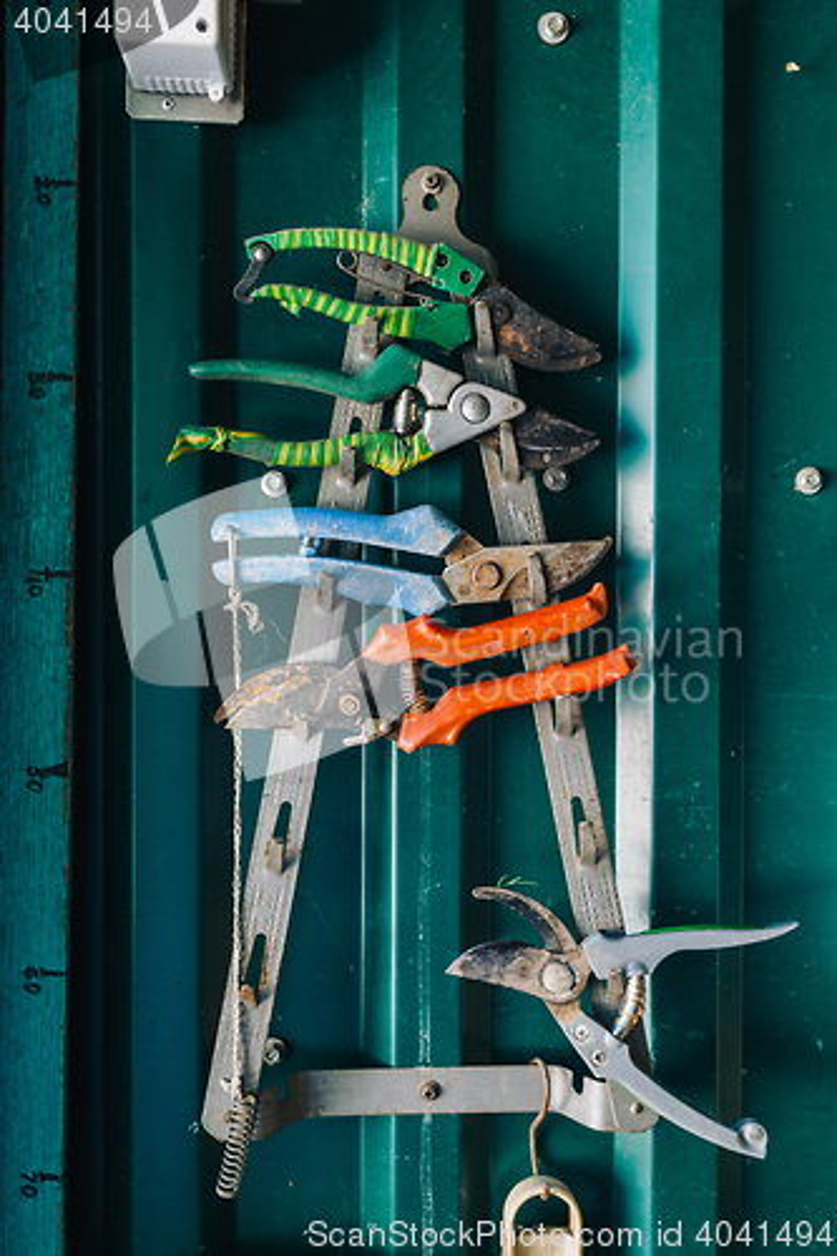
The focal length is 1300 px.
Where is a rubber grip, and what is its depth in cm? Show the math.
Location: (486, 634)
Edge pixels: (365, 654), (607, 611)
Apparent size = √((607 - 365)² + (654 - 611)²) = 246 px
Real size ≈ 12.3 cm
Distance from the camera = focal length × real size / apparent size = 1300 × 12.3 / 246 = 65.0 cm
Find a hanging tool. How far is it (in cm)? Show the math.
Location: (413, 712)
Edge pixels: (217, 717), (624, 646)
Apparent size = √((624 - 217)² + (717 - 646)²) = 413 px
Real size ≈ 20.9 cm
Distance from the camera = focal length × real size / apparent size = 1300 × 20.9 / 413 = 65.8 cm
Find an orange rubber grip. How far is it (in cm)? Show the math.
Location: (511, 694)
Edge pixels: (398, 737), (632, 656)
Apparent size = √((632 - 398)² + (737 - 656)²) = 248 px
Real size ≈ 12.5 cm
Distance from the camera = focal length × real size / apparent size = 1300 × 12.5 / 248 = 65.5 cm
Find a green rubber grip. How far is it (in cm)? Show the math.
Location: (385, 249)
Edge pixels: (247, 239), (483, 275)
Apparent size = √((483 - 247)² + (275 - 239)²) = 239 px
Real size ≈ 12.0 cm
Distance from the camera = focal length × real size / apparent size = 1300 × 12.0 / 239 = 65.3 cm
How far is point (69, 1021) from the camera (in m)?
0.683
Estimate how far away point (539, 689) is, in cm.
65.4
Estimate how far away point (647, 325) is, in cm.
67.5
